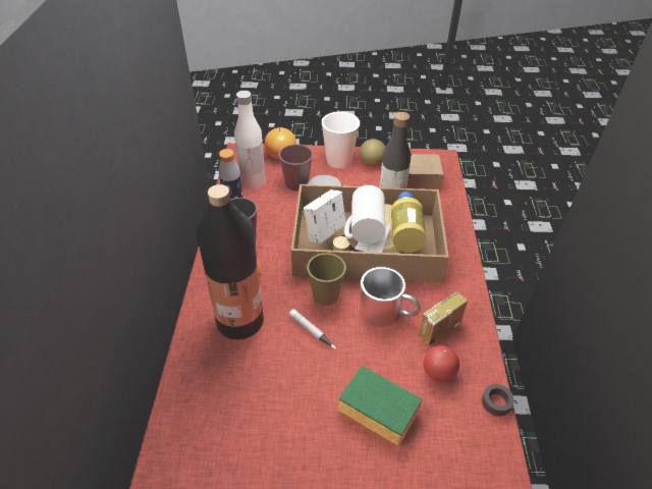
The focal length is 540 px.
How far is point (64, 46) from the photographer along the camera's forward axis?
70.6 cm

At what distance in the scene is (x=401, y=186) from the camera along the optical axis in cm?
118.3

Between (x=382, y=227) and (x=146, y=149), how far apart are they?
468mm

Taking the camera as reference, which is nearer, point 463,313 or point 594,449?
point 463,313

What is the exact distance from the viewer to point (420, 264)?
1.05 meters

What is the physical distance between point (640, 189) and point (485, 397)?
0.64m

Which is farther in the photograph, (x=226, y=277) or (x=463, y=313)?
(x=463, y=313)

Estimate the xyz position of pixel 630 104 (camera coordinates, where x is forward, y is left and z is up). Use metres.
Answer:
(1.238, -0.693, 0.319)

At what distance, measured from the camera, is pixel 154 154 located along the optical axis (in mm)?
1062

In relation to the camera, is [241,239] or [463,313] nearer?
[241,239]

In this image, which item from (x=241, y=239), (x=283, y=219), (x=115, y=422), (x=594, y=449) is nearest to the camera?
(x=241, y=239)

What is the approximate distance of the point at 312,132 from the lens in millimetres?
2918

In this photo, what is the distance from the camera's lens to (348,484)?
0.80 m

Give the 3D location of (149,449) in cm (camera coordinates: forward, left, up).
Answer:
(83.8, 27.3, -31.7)

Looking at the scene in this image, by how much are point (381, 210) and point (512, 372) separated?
1.12 meters

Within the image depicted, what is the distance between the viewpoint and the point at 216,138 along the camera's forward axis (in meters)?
2.88

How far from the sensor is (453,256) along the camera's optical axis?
44.67 inches

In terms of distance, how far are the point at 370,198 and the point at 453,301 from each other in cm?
25.9

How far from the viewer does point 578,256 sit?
1477 millimetres

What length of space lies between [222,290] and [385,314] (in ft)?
0.97

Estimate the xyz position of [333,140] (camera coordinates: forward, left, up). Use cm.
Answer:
(127.3, -1.8, 24.5)

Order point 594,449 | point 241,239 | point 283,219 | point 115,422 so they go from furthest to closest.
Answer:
point 594,449 > point 283,219 > point 115,422 > point 241,239

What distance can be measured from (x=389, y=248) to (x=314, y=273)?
176mm
